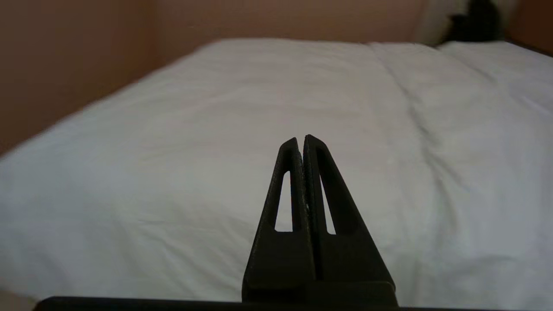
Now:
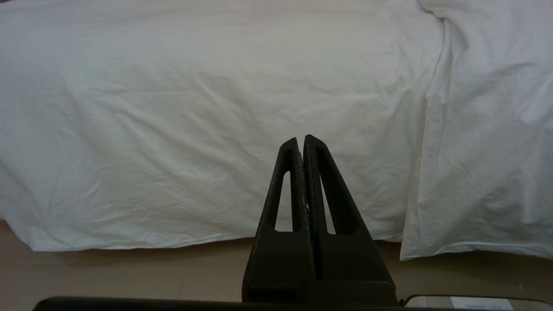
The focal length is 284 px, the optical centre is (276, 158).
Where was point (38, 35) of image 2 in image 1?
[103, 166]
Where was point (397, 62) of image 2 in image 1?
[396, 223]
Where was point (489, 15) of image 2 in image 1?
[479, 192]
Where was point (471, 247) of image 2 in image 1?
out of view
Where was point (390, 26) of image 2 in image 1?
[394, 179]
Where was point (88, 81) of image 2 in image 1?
[136, 212]
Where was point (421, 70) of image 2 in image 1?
[417, 233]
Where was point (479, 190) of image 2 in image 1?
out of view
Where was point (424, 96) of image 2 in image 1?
[419, 256]
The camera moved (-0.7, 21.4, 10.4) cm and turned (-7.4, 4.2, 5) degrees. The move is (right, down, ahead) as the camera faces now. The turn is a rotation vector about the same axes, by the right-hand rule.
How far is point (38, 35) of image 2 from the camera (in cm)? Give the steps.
Match in image 1: (103, 166)
Lens distortion: small
Corrected for the turn = (103, 166) rotated by (7.4, -4.2, -5) degrees = (73, 146)
Shift in y = 146 - 35 = 111 px
Pixels from centre = 146 - 158 = -12 px
Depth = (focal length * move down - pixels from centre * move ahead) / shift = (284 * 21.4 - (-12) * 10.4) / 111 = (6077.6 - (-124.8)) / 111 = 6202.4 / 111 = 55.9 cm
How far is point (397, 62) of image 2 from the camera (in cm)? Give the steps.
Match in image 1: (396, 223)
Lens distortion: small
Corrected for the turn = (396, 223) rotated by (7.4, -4.2, -5) degrees = (374, 175)
Shift in y = 175 - 62 = 113 px
Pixels from centre = 175 - 158 = 17 px
Depth = (focal length * move down - pixels from centre * move ahead) / shift = (284 * 21.4 - 17 * 10.4) / 113 = (6077.6 - 176.8) / 113 = 5900.8 / 113 = 52.2 cm
